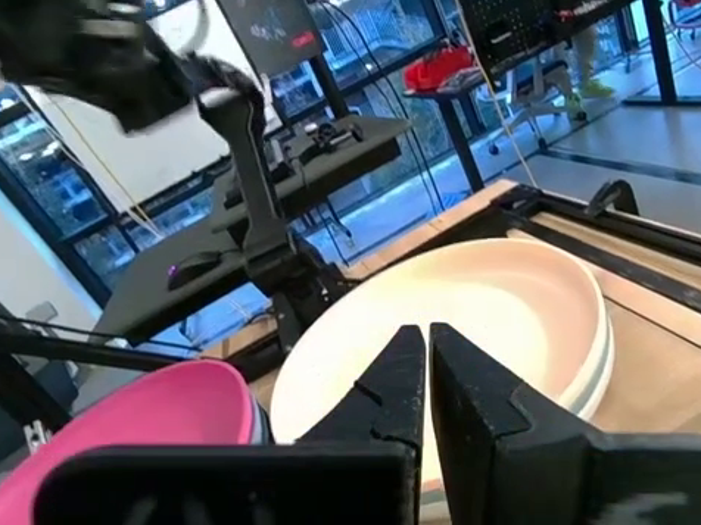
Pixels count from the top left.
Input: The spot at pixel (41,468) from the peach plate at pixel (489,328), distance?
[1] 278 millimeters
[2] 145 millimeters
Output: 1
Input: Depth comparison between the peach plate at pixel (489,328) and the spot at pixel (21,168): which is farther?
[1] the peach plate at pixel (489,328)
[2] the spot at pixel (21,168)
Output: 2
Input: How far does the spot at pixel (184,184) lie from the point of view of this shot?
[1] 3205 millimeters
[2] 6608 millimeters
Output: 1
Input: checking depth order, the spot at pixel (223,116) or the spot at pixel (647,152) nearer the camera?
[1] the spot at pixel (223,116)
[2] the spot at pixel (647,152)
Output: 1
